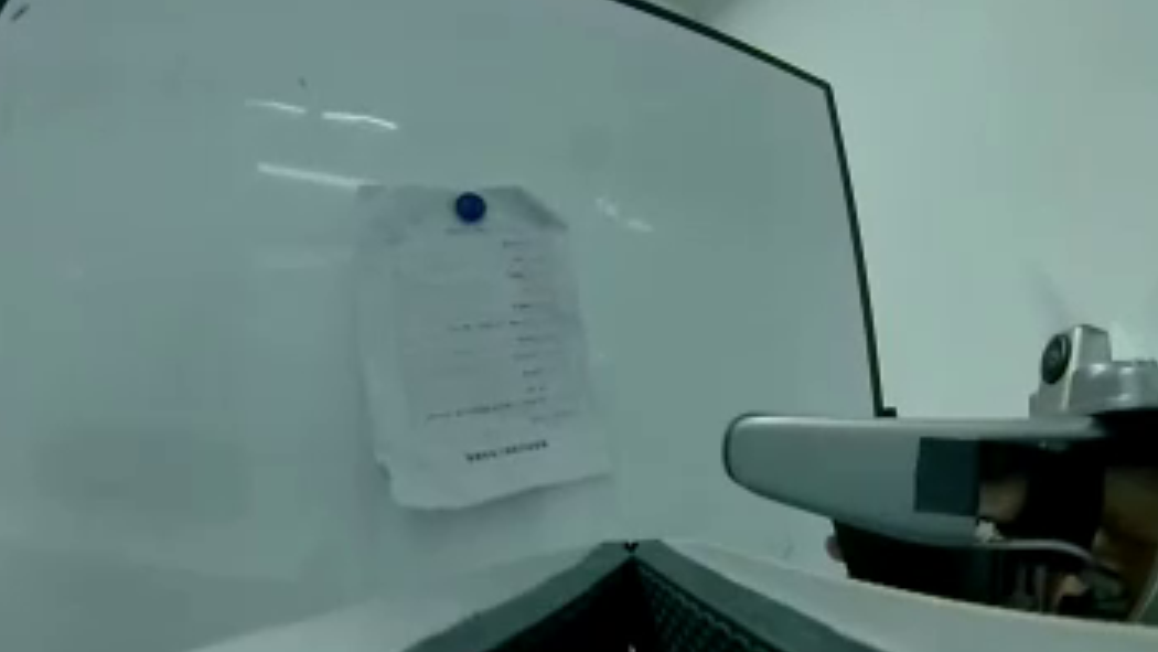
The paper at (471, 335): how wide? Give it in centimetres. I'd estimate 21.1 cm.
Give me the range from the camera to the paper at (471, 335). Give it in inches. 17.9 in, roughly.
